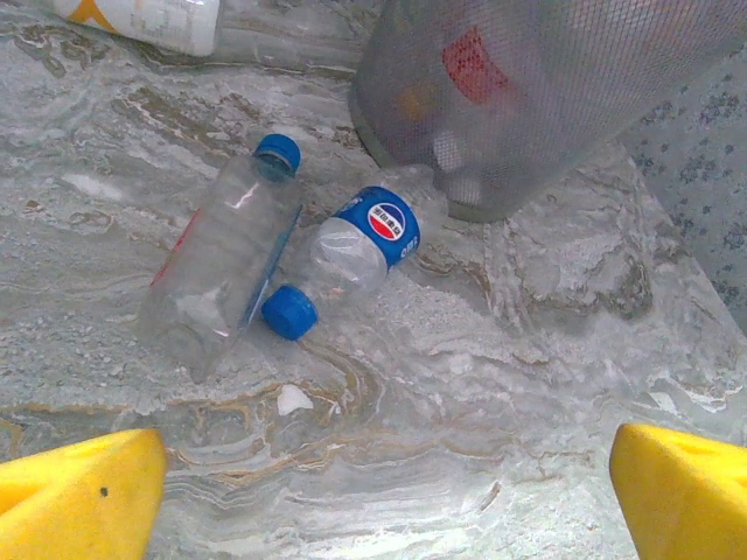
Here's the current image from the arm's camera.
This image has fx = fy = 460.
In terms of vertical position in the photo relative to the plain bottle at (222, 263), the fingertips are further down.
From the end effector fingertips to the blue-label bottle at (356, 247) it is 7.8 in.
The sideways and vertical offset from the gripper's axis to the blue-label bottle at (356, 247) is 0.7 in to the left and 1.3 in down.
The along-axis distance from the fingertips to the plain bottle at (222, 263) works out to 5.9 in.
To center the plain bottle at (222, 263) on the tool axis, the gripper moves 3.3 in to the left and 0.9 in down.
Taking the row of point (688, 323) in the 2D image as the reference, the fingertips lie below it.
